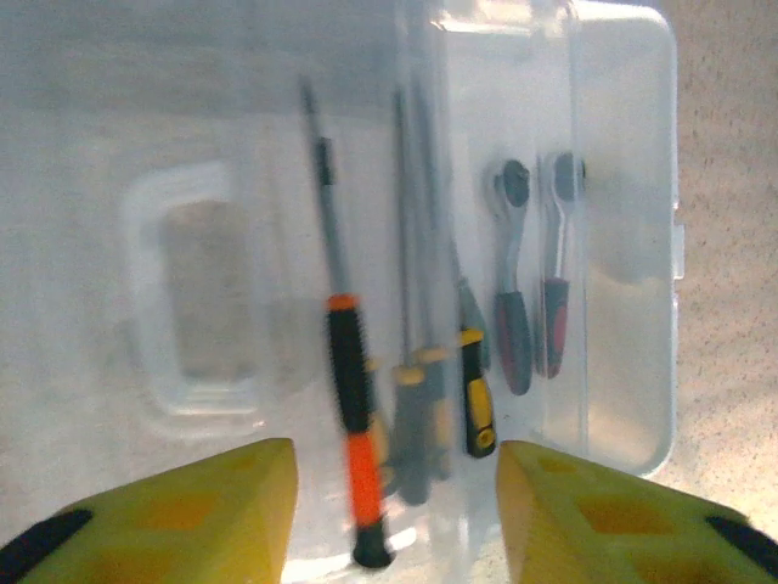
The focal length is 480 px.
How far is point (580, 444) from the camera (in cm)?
35.2
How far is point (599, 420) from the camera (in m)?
0.34
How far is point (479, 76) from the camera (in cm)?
29.3
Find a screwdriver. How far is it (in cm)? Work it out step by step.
Location: (344, 327)
Opposite edges: (327, 325), (359, 322)
Apparent size = √((359 − 327)² + (325 − 322)²) = 32 px
Physical size ≈ 1.0 cm
Distance = focal length × physical size / apparent size = 480 × 1.0 / 32 = 15.0 cm
